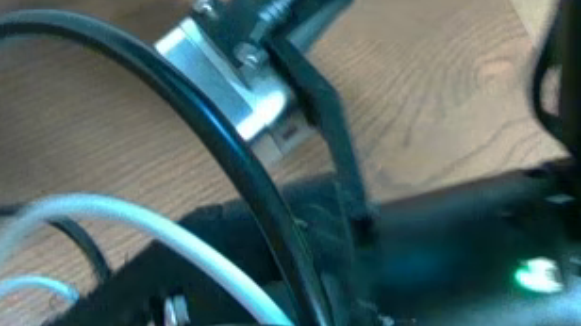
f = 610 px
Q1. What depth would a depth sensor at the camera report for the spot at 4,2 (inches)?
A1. about 14.0 in

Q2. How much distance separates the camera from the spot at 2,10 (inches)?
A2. about 13.9 in

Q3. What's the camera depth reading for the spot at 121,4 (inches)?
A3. about 15.9 in

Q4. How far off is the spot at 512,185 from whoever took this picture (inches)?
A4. about 5.9 in

